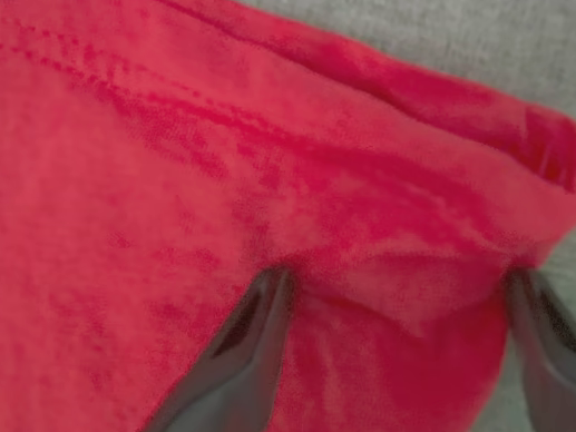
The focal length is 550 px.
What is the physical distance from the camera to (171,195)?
0.446 feet

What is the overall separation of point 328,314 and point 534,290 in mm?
47

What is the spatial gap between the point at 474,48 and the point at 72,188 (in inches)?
3.87

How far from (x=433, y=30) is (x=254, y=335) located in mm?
70

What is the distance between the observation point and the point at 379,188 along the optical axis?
119 millimetres

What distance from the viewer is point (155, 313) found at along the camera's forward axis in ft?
0.438

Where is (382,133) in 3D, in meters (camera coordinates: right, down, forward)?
(0.020, -0.017, 0.113)

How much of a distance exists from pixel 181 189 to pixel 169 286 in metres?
0.023

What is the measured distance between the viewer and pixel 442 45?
0.362ft

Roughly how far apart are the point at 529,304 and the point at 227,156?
75 millimetres

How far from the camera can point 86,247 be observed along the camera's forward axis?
0.141 meters

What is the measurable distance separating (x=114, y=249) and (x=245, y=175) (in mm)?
37

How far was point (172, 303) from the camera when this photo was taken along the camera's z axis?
13.4 centimetres

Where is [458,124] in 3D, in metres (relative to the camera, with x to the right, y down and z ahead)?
(0.037, -0.020, 0.115)

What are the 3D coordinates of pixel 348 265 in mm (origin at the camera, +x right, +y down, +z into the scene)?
(14, 11, 124)

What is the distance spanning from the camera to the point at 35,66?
0.453 feet

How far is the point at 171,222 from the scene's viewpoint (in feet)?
0.445

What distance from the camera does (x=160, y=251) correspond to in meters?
0.136
